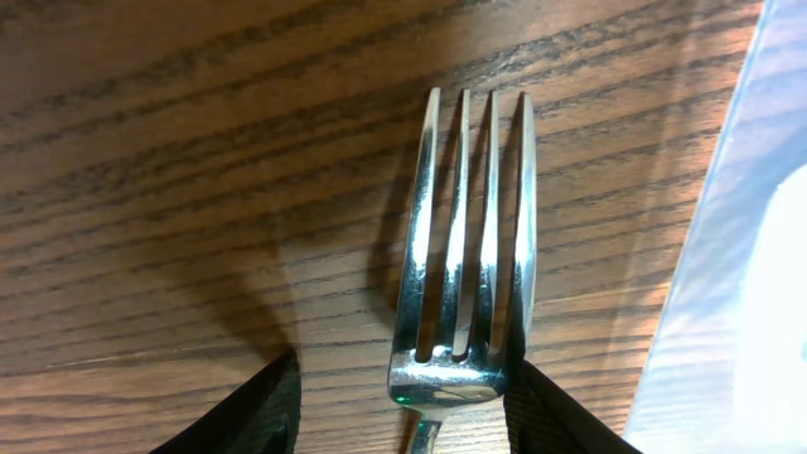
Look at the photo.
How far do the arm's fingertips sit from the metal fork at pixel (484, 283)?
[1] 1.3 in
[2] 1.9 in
1
